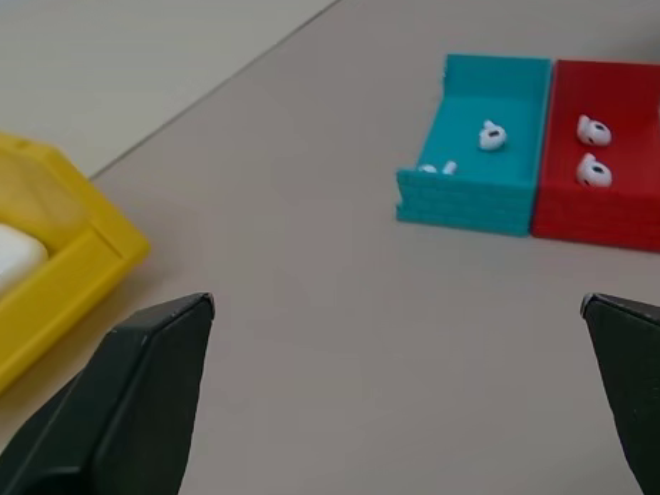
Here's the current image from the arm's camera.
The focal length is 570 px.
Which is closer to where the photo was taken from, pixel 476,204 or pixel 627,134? Closer: pixel 476,204
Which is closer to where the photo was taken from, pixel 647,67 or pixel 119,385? Closer: pixel 119,385
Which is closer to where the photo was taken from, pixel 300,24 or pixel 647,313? Closer: pixel 647,313
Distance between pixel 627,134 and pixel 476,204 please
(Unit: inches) Somewhere around 5 inches.
